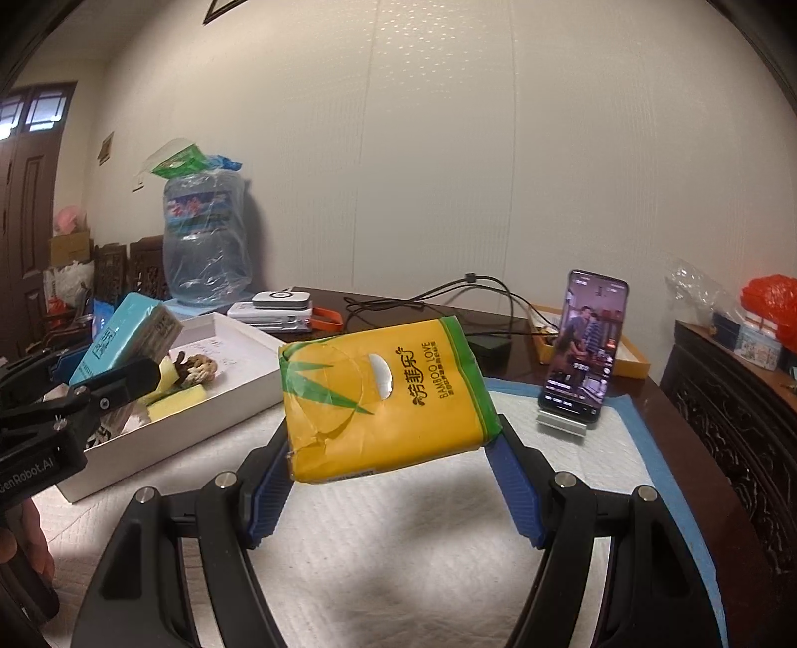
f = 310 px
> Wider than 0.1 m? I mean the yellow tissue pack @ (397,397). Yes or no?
no
